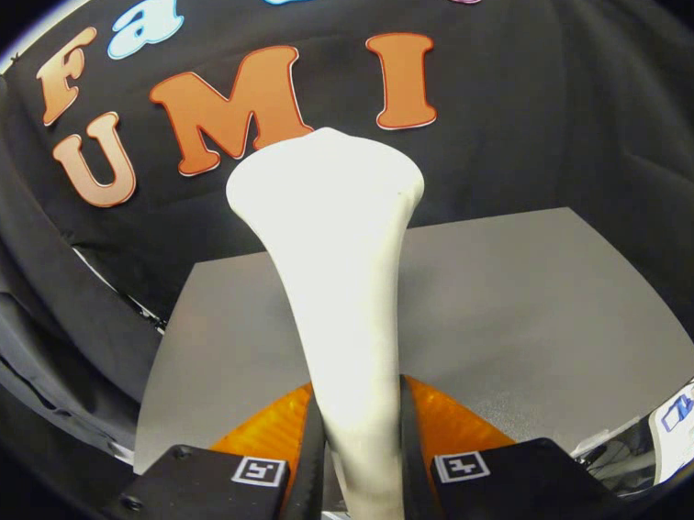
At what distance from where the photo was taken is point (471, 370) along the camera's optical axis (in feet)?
0.68

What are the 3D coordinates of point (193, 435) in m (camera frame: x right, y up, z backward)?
(-0.132, -0.168, -0.186)

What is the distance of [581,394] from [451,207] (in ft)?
2.88

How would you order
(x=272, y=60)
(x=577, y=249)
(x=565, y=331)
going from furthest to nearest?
1. (x=272, y=60)
2. (x=577, y=249)
3. (x=565, y=331)

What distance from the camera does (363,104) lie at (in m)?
0.69

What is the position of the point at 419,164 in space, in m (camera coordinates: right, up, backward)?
(0.216, 0.329, -0.840)

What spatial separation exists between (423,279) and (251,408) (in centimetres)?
21.5

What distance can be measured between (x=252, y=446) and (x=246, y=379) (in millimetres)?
172

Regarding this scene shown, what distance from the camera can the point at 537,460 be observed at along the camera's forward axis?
51 mm

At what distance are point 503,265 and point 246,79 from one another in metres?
0.72

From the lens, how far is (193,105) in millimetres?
589

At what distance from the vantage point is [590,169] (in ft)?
2.29

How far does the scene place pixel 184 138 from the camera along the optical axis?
649mm

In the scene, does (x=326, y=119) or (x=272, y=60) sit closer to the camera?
(x=272, y=60)

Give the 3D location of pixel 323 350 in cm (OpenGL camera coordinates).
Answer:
(-1.0, -4.2, -11.5)

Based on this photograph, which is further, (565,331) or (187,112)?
(187,112)

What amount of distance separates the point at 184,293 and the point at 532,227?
17.69 inches

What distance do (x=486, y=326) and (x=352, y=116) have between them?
698 millimetres

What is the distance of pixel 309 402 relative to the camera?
116 mm

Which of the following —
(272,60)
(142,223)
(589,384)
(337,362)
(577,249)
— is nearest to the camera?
(337,362)

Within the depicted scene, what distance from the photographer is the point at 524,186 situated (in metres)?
0.90

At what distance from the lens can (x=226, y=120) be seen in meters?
0.64
